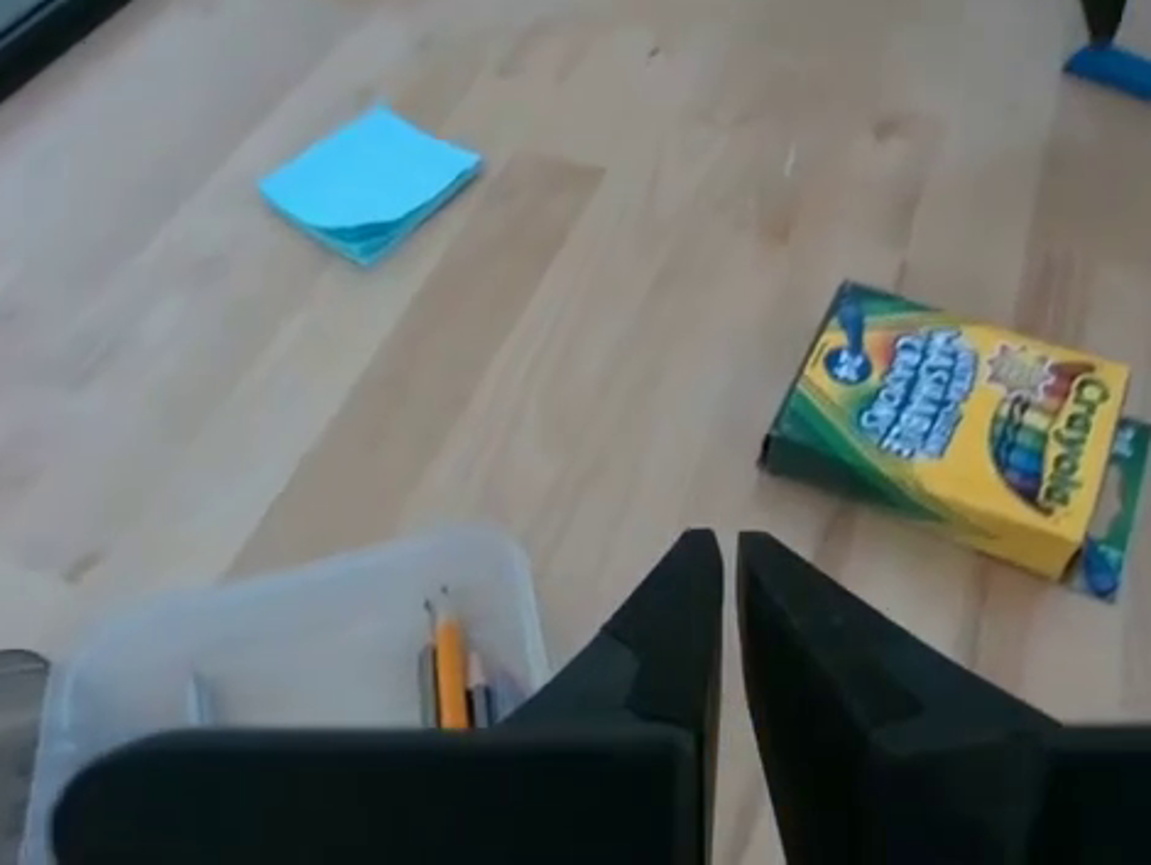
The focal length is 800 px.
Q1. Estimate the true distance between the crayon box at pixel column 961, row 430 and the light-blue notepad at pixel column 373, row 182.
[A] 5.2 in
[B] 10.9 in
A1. B

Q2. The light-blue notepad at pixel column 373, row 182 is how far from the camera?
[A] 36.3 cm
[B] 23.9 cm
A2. A

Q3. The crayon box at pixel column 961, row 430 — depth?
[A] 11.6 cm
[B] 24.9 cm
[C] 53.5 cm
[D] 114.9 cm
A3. B

